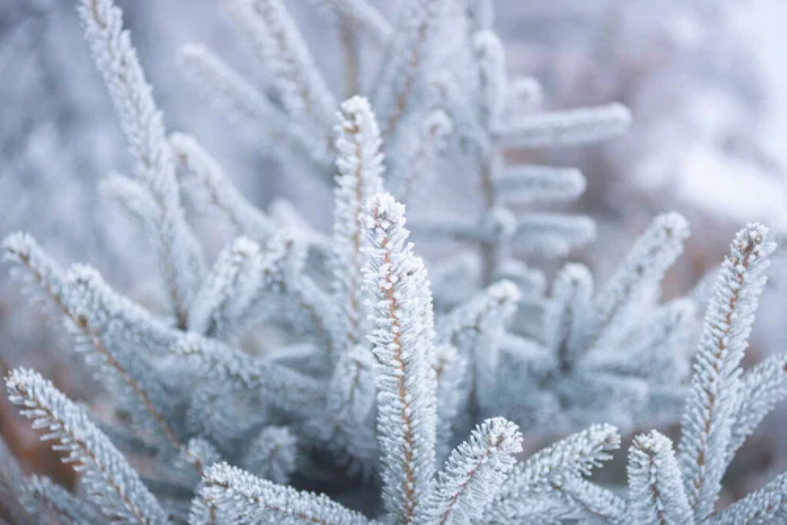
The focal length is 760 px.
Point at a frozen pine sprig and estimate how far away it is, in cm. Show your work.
Location: (720, 368)
Endpoints: (694, 517), (754, 223)
Span in pixels = sqrt((754 - 694)^2 + (517 - 223)^2) = 300 px
Physical span ≈ 14.8 cm
Distance from the camera = focal length * physical span / span in pixels = 760 * 14.8 / 300 = 37.5 cm
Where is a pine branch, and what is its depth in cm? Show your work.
Location: (400, 357)
Endpoints: (387, 194), (413, 520)
Span in pixels = sqrt((413 - 387)^2 + (520 - 194)^2) = 327 px
Physical span ≈ 14.1 cm
Distance from the camera = focal length * physical span / span in pixels = 760 * 14.1 / 327 = 32.8 cm
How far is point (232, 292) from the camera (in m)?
0.446
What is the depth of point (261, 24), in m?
0.507
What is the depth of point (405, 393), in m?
0.334
